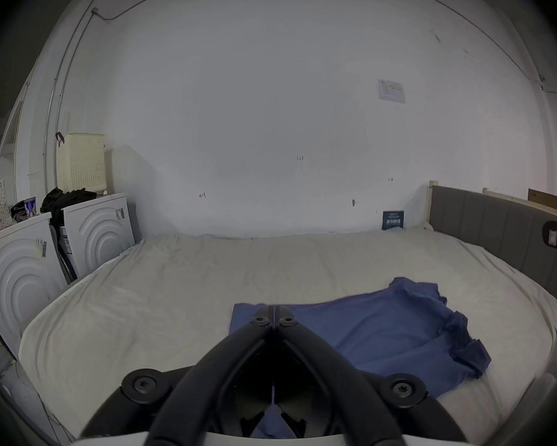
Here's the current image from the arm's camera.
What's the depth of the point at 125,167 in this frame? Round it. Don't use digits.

one hundred sixteen centimetres

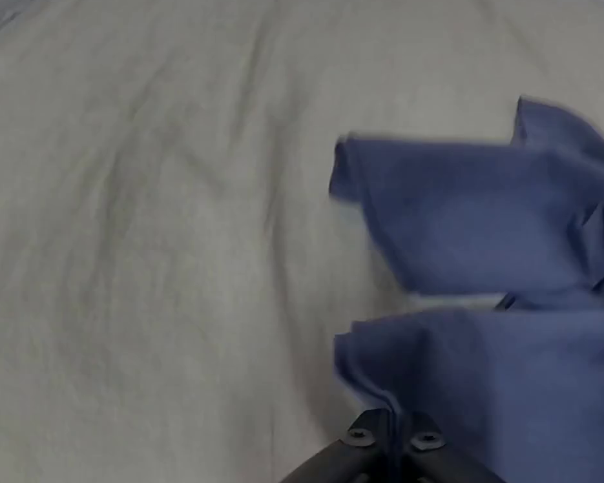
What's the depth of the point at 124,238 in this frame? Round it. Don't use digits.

nineteen centimetres

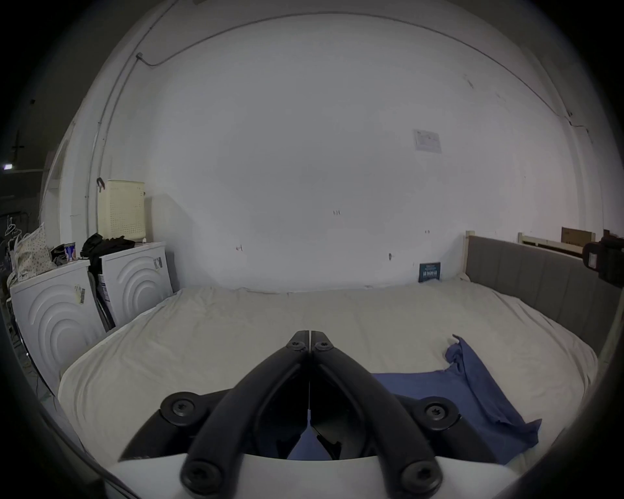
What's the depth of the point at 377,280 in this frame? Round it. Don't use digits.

one hundred fifteen centimetres

